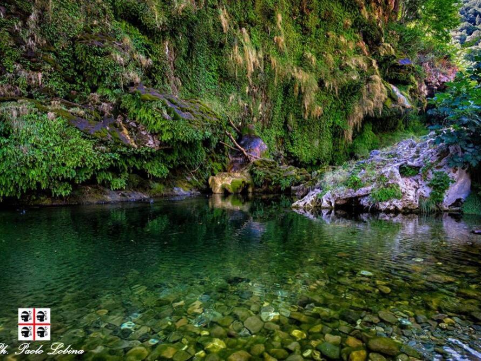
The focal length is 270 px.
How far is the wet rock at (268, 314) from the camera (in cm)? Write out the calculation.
Endpoints: (259, 314), (279, 314)
Actual span ≈ 15.7 cm
Apparent span = 279 − 259 = 20 px
Distance = focal length × actual span ÷ apparent span = 270 × 15.7 ÷ 20 = 211.9 cm
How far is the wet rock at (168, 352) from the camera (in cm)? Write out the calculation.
Endpoints: (172, 346), (165, 359)
Actual span ≈ 9.4 cm
Apparent span = √((172 − 165)² + (359 − 346)²) = 15 px
Distance = focal length × actual span ÷ apparent span = 270 × 9.4 ÷ 15 = 169.2 cm
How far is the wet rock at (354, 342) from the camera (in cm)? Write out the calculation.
Endpoints: (345, 339), (362, 345)
Actual span ≈ 12.1 cm
Apparent span = √((362 − 345)² + (345 − 339)²) = 18 px
Distance = focal length × actual span ÷ apparent span = 270 × 12.1 ÷ 18 = 181.5 cm
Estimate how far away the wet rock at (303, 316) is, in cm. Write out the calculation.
Endpoints: (290, 312), (313, 321)
Actual span ≈ 19.1 cm
Apparent span = √((313 − 290)² + (321 − 312)²) = 25 px
Distance = focal length × actual span ÷ apparent span = 270 × 19.1 ÷ 25 = 206.3 cm
